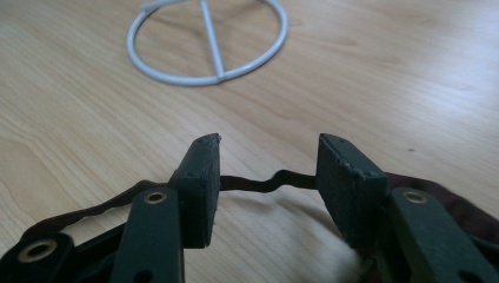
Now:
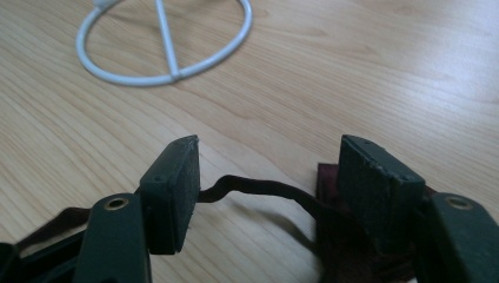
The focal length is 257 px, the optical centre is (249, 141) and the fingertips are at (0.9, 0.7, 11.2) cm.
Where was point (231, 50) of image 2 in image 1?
[270, 55]
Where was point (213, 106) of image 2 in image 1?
[256, 106]
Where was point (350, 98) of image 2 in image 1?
[380, 104]
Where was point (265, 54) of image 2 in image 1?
[301, 61]
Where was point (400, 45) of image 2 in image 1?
[426, 56]
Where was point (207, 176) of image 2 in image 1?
[257, 170]
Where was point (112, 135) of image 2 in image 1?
[166, 128]
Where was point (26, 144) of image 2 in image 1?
[89, 134]
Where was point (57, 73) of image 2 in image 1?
[110, 71]
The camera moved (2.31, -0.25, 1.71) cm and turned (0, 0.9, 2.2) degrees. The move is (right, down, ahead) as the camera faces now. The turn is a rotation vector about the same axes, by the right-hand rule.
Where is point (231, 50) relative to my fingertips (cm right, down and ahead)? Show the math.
Match in image 1: (270, 55)
Lens distortion: small
Without the rotation = (270, 55) rotated by (0, -0.9, -2.2) degrees = (263, 54)
Parallax in x = 263 − 231 = 32 px
Pixels from centre = 263 − 249 = 14 px
Depth = (focal length × move right − pixels from centre × move ahead) / parallax = (257 × 2.31 − 14 × 1.71) / 32 = (593.67 − 23.94) / 32 = 569.73 / 32 = 17.8 cm
Right of the camera = (x − centre x) × depth / focal length = (231 − 249) × 17.8 / 257 = -1.2 cm
Down from the camera = (y − centre y) × depth / focal length = (50 − 141) × 17.8 / 257 = -6.3 cm
Offset = (right, down, depth) − fingertips = (-1.2, -6.3, 17.8) − (0.9, 0.7, 11.2) = (-2.1, -7.0, 6.6) cm
If I closed now, would that point be between the fingertips? no
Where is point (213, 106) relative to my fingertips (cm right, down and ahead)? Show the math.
Match in image 1: (256, 106)
Lens distortion: small
Without the rotation = (256, 106) rotated by (0, -0.9, -2.2) degrees = (251, 106)
Parallax in x = 251 − 213 = 38 px
Pixels from centre = 251 − 249 = 2 px
Depth = (focal length × move right − pixels from centre × move ahead) / parallax = (257 × 2.31 − 2 × 1.71) / 38 = (593.67 − 3.42) / 38 = 590.25 / 38 = 15.5 cm
Right of the camera = (x − centre x) × depth / focal length = (213 − 249) × 15.5 / 257 = -2.2 cm
Down from the camera = (y − centre y) × depth / focal length = (106 − 141) × 15.5 / 257 = -2.1 cm
Offset = (right, down, depth) − fingertips = (-2.2, -2.1, 15.5) − (0.9, 0.7, 11.2) = (-3.1, -2.8, 4.3) cm
If I closed now, would that point be between the fingertips? no
